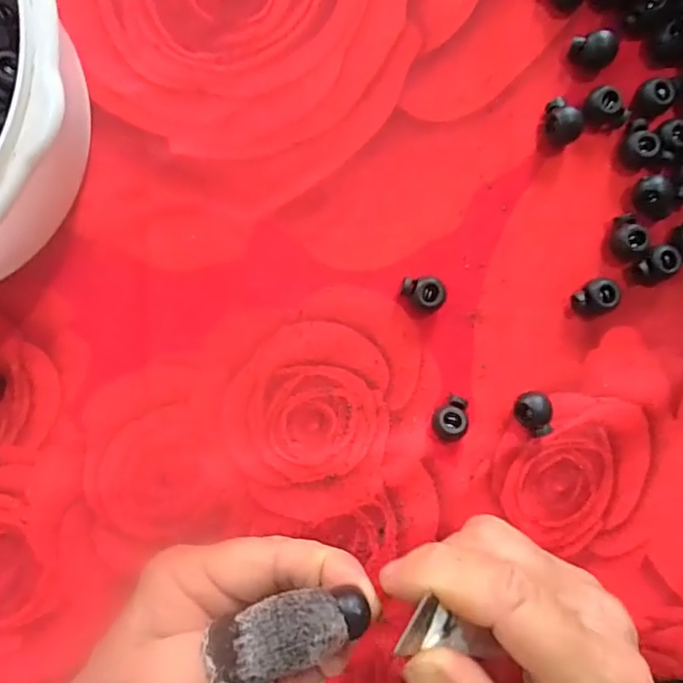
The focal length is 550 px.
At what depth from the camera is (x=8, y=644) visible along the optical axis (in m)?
0.23

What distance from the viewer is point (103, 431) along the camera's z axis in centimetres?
23.4

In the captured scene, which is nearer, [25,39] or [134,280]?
[25,39]

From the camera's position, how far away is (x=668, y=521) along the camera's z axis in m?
0.25

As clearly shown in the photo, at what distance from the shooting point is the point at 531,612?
0.16 metres

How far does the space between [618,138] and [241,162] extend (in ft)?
0.54

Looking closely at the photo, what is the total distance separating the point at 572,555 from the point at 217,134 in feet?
0.78

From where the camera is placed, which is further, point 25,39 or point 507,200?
point 507,200

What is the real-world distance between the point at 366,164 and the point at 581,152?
0.10 meters

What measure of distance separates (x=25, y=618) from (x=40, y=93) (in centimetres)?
20.2

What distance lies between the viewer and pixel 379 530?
0.799 feet

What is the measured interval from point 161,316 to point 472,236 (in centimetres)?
14.0

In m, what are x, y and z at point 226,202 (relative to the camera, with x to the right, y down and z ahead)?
(-0.049, -0.059, 0.235)

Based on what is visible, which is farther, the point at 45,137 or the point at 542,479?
the point at 542,479

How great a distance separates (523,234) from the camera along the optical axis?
247mm

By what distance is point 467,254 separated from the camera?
248 millimetres

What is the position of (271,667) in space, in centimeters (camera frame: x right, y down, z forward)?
(-2.2, 10.3, 17.6)

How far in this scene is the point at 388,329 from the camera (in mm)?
247

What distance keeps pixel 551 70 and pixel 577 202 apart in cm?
5.9

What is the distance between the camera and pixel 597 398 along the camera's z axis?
0.802 feet

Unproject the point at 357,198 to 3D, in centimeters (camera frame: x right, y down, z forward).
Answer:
(0.7, -6.2, 24.2)
